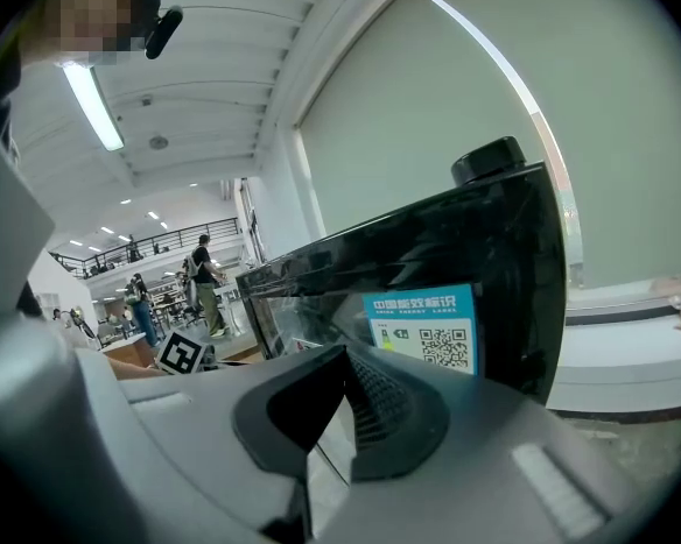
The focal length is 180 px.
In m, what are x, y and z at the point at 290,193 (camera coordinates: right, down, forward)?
(-0.576, -0.893, 1.883)

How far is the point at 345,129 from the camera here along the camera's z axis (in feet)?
4.10

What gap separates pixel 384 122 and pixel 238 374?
4.744 feet

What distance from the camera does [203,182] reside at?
7.323ft

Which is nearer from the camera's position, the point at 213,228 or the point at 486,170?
the point at 486,170

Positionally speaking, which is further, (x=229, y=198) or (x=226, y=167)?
(x=229, y=198)

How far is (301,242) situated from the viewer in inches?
78.38

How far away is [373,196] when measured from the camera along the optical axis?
4.142 feet

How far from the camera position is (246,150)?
92.02 inches

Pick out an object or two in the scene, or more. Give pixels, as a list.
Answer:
- fridge (490,280)

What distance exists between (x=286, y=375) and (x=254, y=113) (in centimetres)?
285.1

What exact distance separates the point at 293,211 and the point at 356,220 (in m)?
0.87

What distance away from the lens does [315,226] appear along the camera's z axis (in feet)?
6.03

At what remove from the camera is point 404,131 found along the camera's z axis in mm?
889

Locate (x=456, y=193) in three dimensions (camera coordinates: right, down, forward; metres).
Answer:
(0.064, -0.043, 0.081)

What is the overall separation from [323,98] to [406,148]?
3.924 ft

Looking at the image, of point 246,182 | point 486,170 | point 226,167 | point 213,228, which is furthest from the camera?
point 213,228

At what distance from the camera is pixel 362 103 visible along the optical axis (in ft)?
3.36
